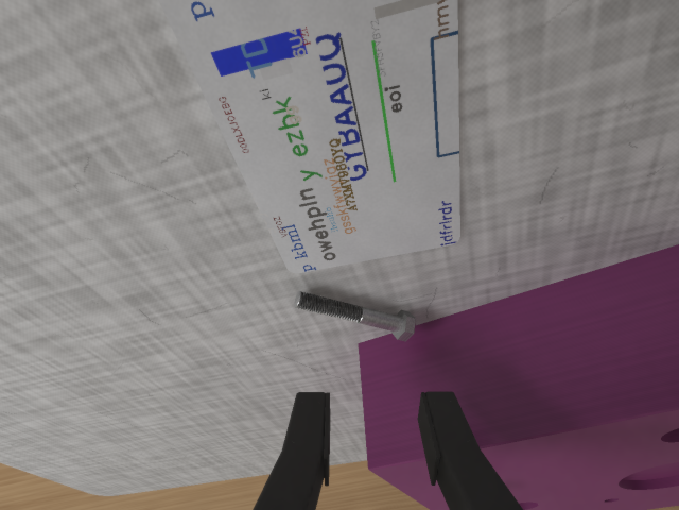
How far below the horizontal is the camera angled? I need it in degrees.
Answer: 45
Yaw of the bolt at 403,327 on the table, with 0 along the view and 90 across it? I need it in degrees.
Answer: 64
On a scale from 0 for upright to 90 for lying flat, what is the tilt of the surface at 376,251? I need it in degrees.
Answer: 90
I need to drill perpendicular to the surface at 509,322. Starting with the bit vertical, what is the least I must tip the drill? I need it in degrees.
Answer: 90
